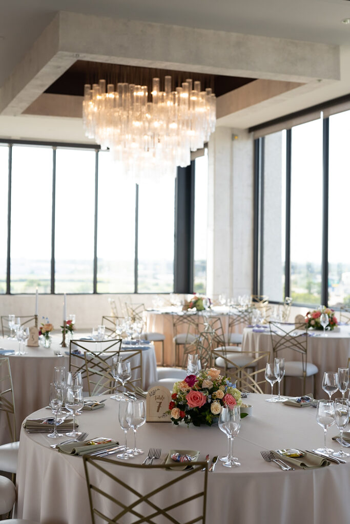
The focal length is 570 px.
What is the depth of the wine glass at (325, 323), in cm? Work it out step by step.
Edges: (324, 312), (324, 335)
Actual size ≈ 28.2 cm
Size in pixels = 335 - 312 = 23 px
Distance from the camera = focal length * actual size / size in pixels = 570 * 28.2 / 23 = 698.9 cm
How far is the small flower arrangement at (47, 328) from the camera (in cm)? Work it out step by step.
Edges: (46, 317), (40, 336)
Actual size ≈ 20.4 cm
Size in pixels = sqrt((46 - 40)^2 + (336 - 317)^2) = 20 px
Distance from the camera = focal length * actual size / size in pixels = 570 * 20.4 / 20 = 581.4 cm
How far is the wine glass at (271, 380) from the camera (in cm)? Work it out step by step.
Edges: (270, 362), (272, 402)
Actual size ≈ 24.7 cm
Size in pixels = sqrt((272 - 270)^2 + (402 - 362)^2) = 40 px
Distance from the camera = focal length * actual size / size in pixels = 570 * 24.7 / 40 = 352.0 cm
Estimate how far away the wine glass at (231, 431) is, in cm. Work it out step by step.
Edges: (229, 406), (229, 467)
Actual size ≈ 27.3 cm
Size in pixels = 467 - 406 = 61 px
Distance from the camera = focal length * actual size / size in pixels = 570 * 27.3 / 61 = 255.1 cm
